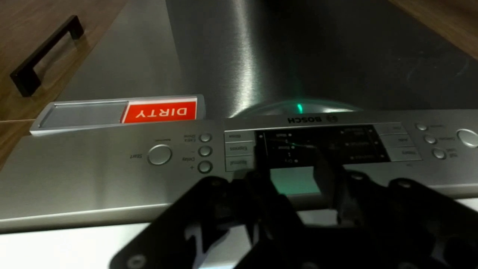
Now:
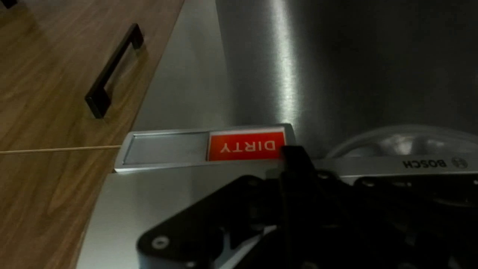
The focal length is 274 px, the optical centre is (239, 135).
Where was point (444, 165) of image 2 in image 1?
[320, 120]
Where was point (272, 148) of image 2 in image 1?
[184, 113]
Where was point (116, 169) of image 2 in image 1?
[31, 131]
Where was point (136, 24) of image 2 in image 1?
[75, 16]
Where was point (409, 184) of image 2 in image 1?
[290, 134]
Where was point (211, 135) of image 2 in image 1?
[130, 104]
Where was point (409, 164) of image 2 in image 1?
[292, 120]
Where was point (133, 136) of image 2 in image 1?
[53, 106]
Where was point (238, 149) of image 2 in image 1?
[152, 115]
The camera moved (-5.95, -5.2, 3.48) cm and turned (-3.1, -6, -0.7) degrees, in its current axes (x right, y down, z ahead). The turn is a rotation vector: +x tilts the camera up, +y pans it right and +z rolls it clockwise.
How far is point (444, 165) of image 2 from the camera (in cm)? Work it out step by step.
Same point in image 1: (320, 120)
Lens distortion: small
With the camera's turn undone = (320, 120) rotated by (3.1, 6, 0.7) degrees = (353, 105)
Shift in x = 353 - 444 = -91 px
Pixels from centre = 353 - 239 = 114 px
Depth = (focal length * move right - pixels from centre * move ahead) / shift = (274 * (-5.95) - 114 * 3.48) / (-91) = (-1630.3 - 396.72) / (-91) = -2027.02 / (-91) = 22.3 cm
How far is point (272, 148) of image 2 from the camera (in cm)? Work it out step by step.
Same point in image 1: (184, 113)
Lens distortion: small
With the camera's turn undone = (184, 113) rotated by (3.1, 6, 0.7) degrees = (213, 98)
Shift in x = 213 - 272 = -59 px
Pixels from centre = 213 - 239 = -26 px
Depth = (focal length * move right - pixels from centre * move ahead) / shift = (274 * (-5.95) - (-26) * 3.48) / (-59) = (-1630.3 - (-90.48)) / (-59) = -1539.82 / (-59) = 26.1 cm
